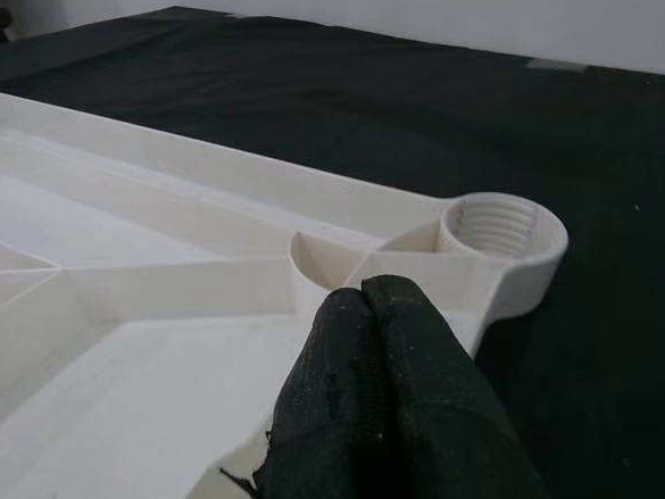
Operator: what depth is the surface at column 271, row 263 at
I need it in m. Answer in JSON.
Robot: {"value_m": 0.215}
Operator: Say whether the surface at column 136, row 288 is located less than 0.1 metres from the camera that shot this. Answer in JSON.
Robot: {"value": false}
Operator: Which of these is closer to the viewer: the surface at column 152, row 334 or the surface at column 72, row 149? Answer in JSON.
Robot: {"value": "surface at column 152, row 334"}
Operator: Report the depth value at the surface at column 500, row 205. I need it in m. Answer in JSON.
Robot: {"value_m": 0.247}
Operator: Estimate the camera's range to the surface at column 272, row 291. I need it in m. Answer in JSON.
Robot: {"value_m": 0.221}
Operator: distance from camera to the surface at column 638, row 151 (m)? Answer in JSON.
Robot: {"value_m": 0.383}
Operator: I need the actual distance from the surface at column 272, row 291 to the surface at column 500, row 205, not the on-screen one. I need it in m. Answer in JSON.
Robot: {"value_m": 0.128}
